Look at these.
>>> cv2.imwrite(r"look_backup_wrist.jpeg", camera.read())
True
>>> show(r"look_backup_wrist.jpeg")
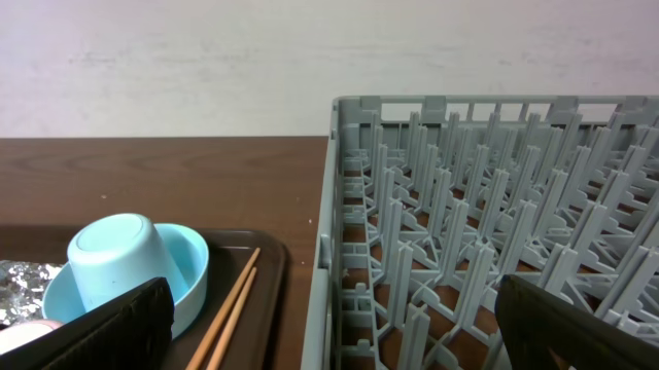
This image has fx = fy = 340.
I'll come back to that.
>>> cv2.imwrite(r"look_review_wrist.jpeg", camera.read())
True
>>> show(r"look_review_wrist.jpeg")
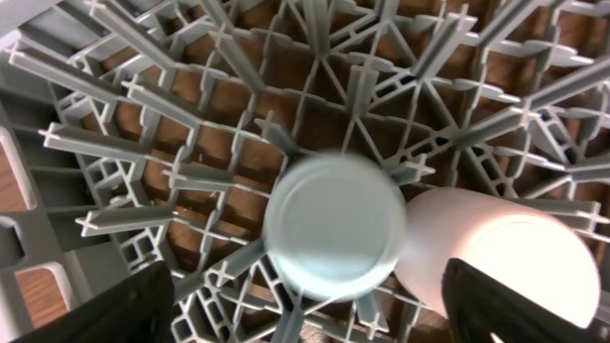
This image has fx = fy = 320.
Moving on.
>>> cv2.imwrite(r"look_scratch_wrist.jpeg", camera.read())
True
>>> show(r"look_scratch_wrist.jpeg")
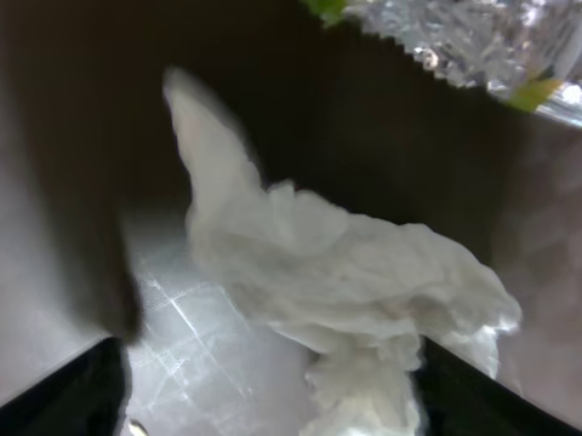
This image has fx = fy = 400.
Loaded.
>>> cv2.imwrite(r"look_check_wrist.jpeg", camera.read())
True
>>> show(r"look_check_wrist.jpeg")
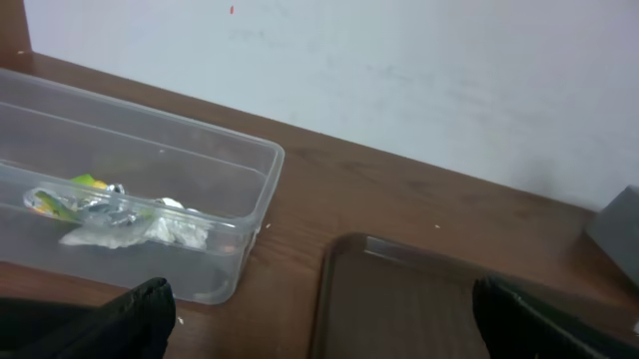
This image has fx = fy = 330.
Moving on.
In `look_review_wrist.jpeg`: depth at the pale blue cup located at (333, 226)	13.4 cm
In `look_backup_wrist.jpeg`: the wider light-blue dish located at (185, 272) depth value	30.6 cm
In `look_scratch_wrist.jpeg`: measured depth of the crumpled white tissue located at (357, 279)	9.0 cm
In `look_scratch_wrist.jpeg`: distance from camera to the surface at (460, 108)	9.6 cm
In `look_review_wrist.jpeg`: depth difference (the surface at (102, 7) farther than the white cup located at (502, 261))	4.8 cm
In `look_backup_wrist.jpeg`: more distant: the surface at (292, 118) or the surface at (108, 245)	The surface at (292, 118)
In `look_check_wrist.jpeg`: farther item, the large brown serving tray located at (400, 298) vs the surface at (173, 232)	The large brown serving tray located at (400, 298)
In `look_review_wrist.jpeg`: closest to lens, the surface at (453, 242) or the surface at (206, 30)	The surface at (453, 242)
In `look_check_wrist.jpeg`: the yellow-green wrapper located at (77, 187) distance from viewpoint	20.5 cm
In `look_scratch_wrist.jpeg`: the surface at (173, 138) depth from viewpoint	8.6 cm
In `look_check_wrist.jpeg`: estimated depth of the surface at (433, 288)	34.7 cm
